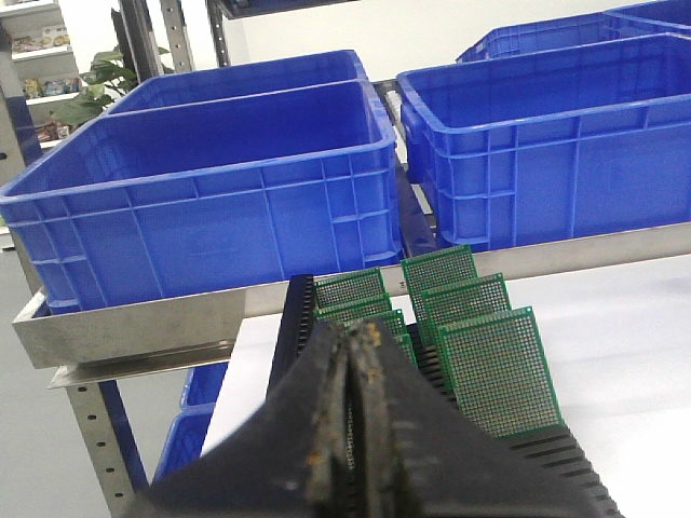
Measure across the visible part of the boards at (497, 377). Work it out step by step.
True size ≈ 7.5 cm
Endpoints: (480, 315), (513, 434)
Size in pixels = √((513 − 480)² + (434 − 315)²) = 123 px
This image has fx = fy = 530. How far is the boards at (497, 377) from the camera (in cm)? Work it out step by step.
Depth = focal length × true size ÷ size in pixels = 530 × 7.5 ÷ 123 = 32.3 cm
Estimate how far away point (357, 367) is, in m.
0.10
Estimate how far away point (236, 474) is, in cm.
6.1
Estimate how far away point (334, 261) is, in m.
0.60
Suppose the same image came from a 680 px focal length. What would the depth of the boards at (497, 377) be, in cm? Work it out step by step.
Depth = focal length × true size ÷ size in pixels = 680 × 7.5 ÷ 123 = 41.5 cm
